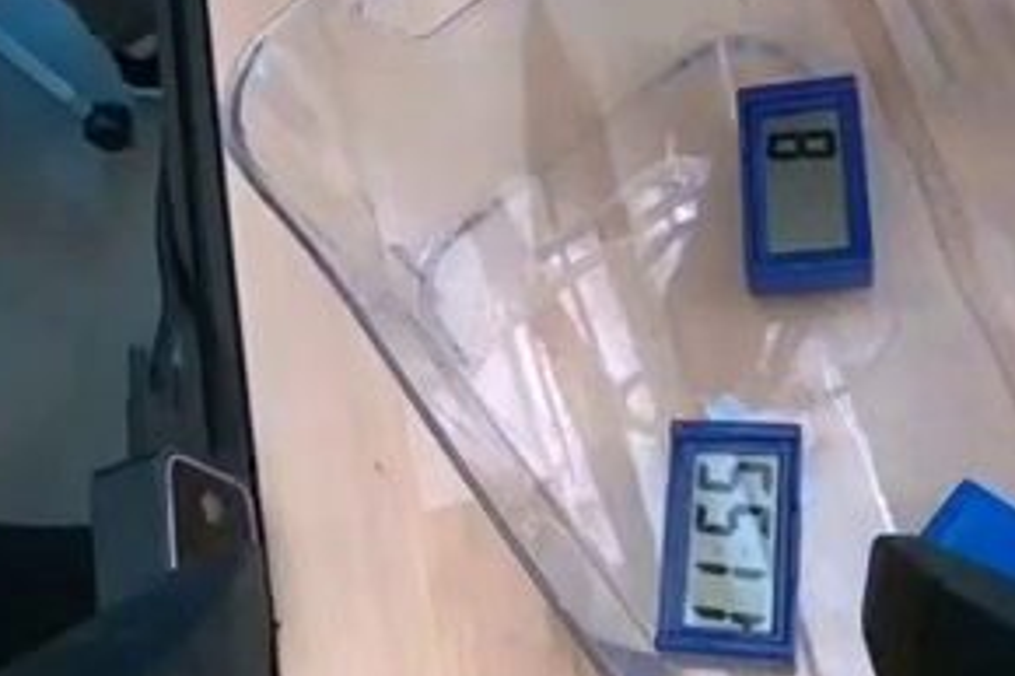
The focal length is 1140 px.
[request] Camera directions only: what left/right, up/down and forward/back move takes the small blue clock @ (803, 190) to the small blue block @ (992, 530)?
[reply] 3.2 centimeters to the right; 9.1 centimeters down; 5.0 centimeters back.
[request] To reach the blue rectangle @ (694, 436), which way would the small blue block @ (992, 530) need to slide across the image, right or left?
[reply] Left.
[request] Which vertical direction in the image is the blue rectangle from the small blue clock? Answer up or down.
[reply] Down.
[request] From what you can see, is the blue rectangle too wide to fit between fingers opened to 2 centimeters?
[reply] Yes.
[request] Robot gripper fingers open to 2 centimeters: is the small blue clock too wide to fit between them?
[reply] Yes.
